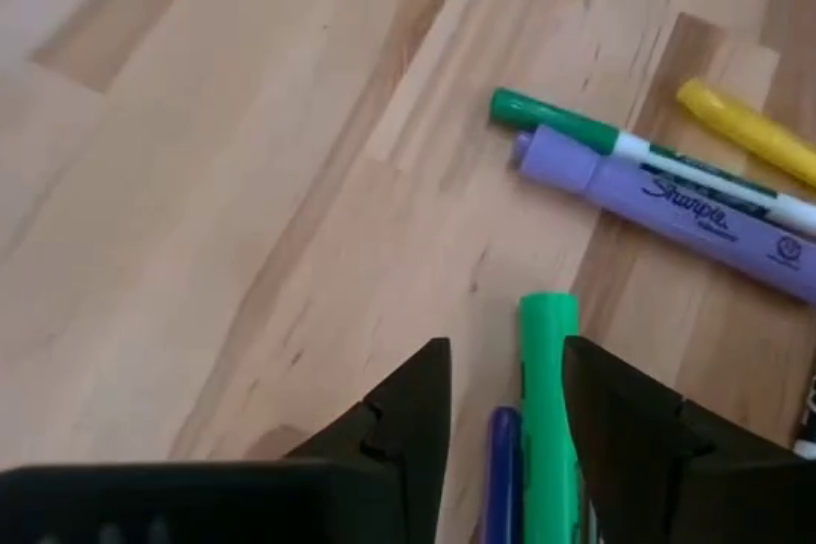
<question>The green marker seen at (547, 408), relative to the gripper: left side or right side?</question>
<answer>right</answer>
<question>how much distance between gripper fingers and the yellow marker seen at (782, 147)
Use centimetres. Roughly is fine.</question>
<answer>13 cm</answer>
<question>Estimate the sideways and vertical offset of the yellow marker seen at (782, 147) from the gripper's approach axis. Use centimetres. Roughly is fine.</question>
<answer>right: 10 cm and up: 4 cm</answer>
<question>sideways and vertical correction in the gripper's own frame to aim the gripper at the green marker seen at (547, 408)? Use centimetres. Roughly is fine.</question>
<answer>right: 1 cm and down: 3 cm</answer>
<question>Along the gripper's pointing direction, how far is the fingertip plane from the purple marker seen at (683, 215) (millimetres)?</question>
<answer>60 mm</answer>
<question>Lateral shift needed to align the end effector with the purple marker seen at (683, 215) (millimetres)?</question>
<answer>right: 60 mm</answer>
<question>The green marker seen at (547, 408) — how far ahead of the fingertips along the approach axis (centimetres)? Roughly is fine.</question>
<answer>2 cm</answer>
